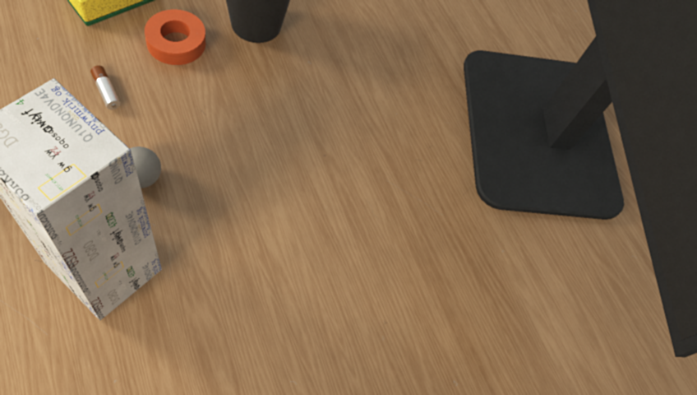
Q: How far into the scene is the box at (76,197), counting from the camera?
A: 37.6 cm
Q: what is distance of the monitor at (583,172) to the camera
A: 68.5 cm
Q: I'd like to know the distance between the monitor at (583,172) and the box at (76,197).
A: 53.1 cm
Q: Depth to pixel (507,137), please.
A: 69.2 cm
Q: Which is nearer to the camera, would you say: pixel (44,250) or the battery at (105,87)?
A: pixel (44,250)
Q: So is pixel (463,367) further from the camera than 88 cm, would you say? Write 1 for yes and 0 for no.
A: 0
